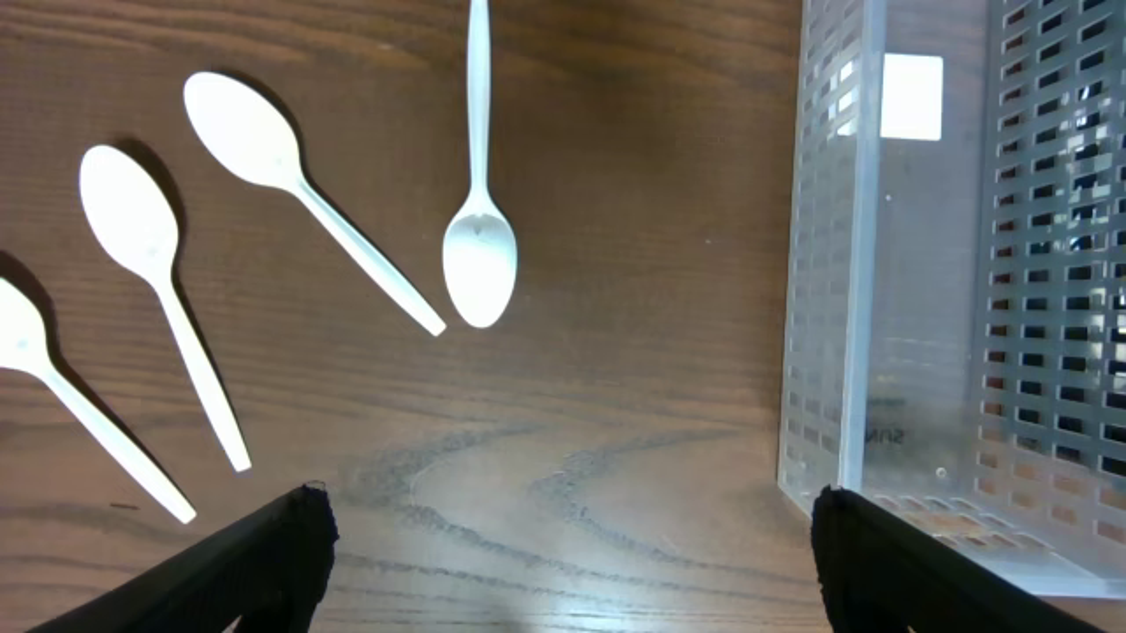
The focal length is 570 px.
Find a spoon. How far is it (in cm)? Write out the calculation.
Pixel: (243, 130)
Endpoints: (190, 77), (442, 329)
Apparent span = √((442 - 190)² + (329 - 77)²) = 356 px
Real span ≈ 17.5 cm
Depth = focal length · real span / apparent span = 570 · 17.5 / 356 = 28.0 cm
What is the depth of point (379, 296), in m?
0.292
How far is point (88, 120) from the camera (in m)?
0.283
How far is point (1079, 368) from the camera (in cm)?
25.2
